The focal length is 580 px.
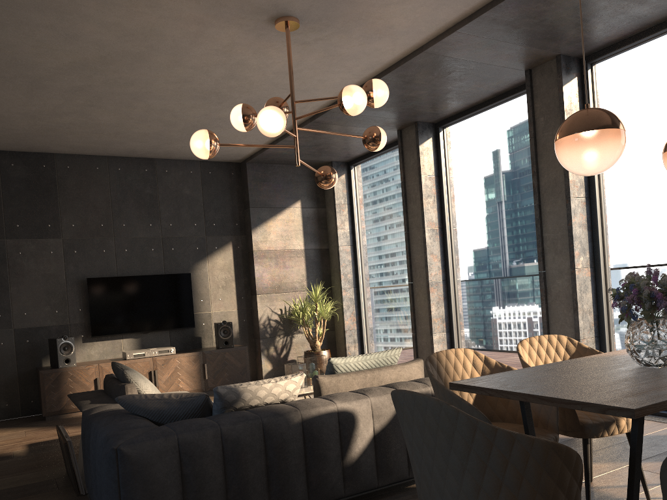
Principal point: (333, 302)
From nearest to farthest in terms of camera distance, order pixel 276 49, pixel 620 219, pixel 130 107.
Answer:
1. pixel 276 49
2. pixel 620 219
3. pixel 130 107

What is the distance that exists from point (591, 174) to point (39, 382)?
6.12m

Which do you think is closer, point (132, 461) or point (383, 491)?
point (132, 461)

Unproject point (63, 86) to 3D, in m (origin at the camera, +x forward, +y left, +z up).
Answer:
(4.84, 2.27, 1.82)

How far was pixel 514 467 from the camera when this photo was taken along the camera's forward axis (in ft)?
5.35

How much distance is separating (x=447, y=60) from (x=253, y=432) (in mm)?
3570

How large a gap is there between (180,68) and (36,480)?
3.31 metres

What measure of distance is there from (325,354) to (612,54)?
474 cm

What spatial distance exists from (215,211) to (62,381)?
2.91 meters

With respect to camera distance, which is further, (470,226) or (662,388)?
(470,226)

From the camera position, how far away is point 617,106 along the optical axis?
473 centimetres

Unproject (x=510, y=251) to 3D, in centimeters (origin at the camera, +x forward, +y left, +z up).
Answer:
(583, -179, 52)

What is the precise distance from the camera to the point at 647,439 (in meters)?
3.92

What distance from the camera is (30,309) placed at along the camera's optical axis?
6.65 m

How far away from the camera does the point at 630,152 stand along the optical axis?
4.67 metres

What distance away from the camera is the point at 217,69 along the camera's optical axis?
15.5 feet

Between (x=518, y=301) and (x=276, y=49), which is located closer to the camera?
(x=276, y=49)

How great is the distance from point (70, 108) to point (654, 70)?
16.5 ft

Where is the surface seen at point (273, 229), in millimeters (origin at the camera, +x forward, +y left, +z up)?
(8001, 838, 1019)

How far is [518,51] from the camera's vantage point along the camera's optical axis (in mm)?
4702

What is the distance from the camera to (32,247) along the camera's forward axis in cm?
667

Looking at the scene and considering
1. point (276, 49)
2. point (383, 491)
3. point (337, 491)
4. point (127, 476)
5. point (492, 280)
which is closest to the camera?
point (127, 476)

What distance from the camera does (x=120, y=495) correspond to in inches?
97.0
